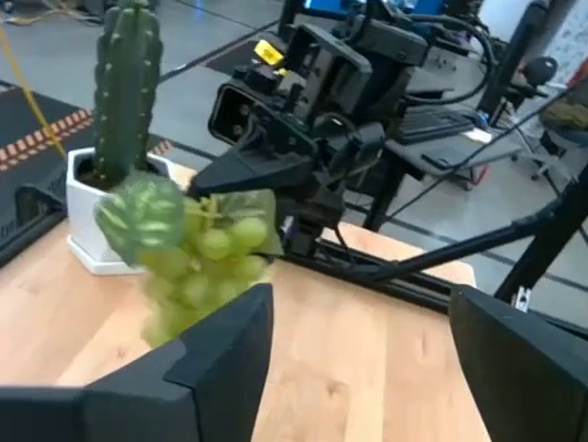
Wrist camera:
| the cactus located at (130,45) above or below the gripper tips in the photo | above |
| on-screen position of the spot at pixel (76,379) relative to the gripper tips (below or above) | below |
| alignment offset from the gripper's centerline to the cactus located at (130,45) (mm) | left: 211, then up: 94 |
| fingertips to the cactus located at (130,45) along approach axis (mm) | 372 |
